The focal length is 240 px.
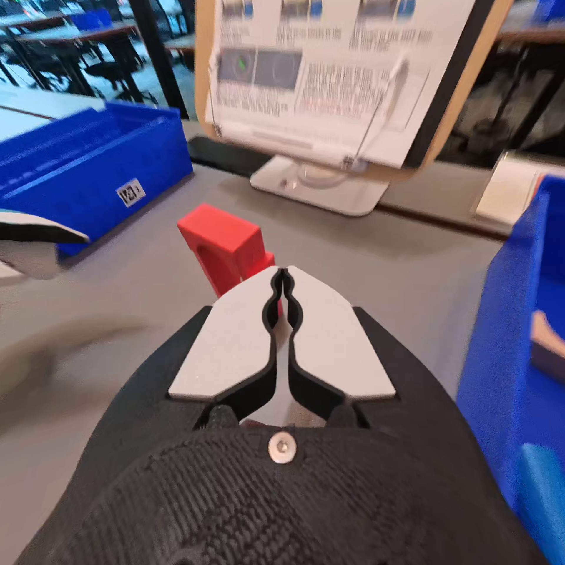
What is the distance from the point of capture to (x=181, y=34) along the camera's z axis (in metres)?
3.915

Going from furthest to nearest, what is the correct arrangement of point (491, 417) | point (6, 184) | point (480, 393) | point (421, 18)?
point (6, 184)
point (421, 18)
point (480, 393)
point (491, 417)

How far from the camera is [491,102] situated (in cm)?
224.3

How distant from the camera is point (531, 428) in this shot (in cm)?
18.1

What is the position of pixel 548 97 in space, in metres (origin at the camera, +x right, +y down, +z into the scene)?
(1.324, -0.921, 1.180)

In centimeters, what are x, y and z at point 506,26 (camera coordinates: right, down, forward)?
(89.3, -102.0, 94.3)

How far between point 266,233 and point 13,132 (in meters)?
0.866

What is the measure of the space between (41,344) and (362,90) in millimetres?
434

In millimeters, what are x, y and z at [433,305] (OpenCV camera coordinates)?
(161, 25, 252)

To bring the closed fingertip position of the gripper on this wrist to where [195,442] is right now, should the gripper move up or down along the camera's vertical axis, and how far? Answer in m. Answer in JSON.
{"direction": "down", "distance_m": 0.042}

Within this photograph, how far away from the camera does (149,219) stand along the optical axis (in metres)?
0.391

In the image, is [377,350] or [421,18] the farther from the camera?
[421,18]

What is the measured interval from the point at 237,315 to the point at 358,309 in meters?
0.048

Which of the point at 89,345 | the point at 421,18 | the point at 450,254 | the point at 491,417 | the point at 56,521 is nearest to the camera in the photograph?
the point at 56,521

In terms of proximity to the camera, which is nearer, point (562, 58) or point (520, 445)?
point (520, 445)

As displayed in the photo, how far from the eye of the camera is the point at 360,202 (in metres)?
0.366

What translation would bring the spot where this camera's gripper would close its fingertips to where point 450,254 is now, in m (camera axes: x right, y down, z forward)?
(0.207, -0.027, 0.149)

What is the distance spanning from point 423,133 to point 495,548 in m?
0.271

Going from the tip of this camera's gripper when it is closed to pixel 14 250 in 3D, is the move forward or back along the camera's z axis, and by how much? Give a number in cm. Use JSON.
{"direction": "forward", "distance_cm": 5.3}

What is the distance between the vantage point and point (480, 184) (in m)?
0.373

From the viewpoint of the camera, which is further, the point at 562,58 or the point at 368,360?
the point at 562,58

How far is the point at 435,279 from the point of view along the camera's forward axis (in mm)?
273

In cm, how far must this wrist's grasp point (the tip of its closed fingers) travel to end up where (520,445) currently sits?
19.9

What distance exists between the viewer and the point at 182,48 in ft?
5.227

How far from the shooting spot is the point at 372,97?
231 millimetres

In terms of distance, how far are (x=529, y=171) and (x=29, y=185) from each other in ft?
2.302

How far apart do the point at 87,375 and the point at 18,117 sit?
102.5 centimetres
